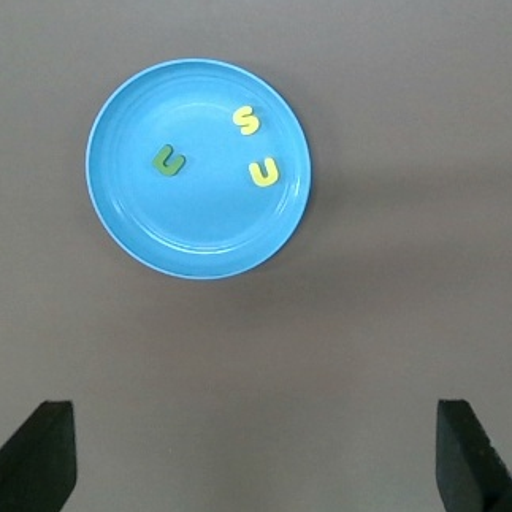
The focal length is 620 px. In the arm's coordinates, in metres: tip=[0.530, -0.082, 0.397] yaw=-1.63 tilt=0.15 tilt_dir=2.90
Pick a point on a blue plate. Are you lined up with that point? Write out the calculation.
Blue plate: at (126, 197)
Where the gripper would land: (296, 148)
Offset right in the picture: about -0.156 m
Offset up in the picture: about -0.042 m
Picture right, in the arm's axes = (cos(yaw), sin(yaw)) = (cos(-1.63), sin(-1.63)) = (-0.059, -0.998)
Picture up, in the arm's axes = (-sin(yaw), cos(yaw)) = (0.998, -0.059)
Move = offset right * picture right + offset up * picture up = -0.156 * (-0.059, -0.998) + (-0.042) * (0.998, -0.059) = (-0.033, 0.158) m
Target = tip + move = (0.530, -0.082) + (-0.033, 0.158) = (0.497, 0.076) m
Distance to move = sqrt((-0.033)^2 + 0.158^2) = 0.161 m
Lined up (within 0.02 m)? 0.161 >= 0.02, so no
